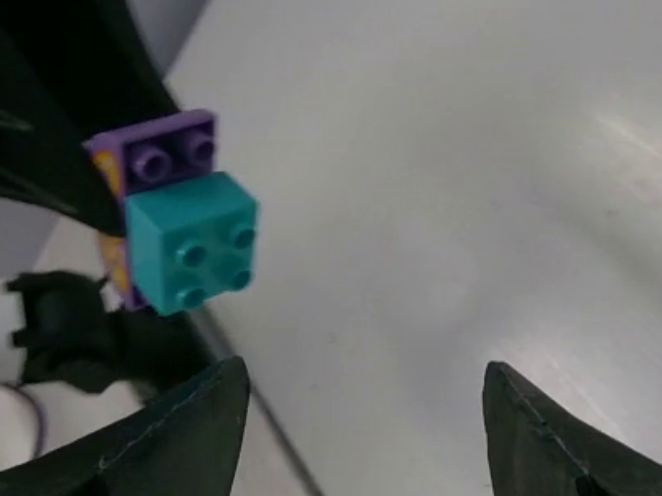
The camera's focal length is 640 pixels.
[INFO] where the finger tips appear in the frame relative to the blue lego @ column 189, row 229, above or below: below
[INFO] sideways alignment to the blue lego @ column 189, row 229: left by 5 cm
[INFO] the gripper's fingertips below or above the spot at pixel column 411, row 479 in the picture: above
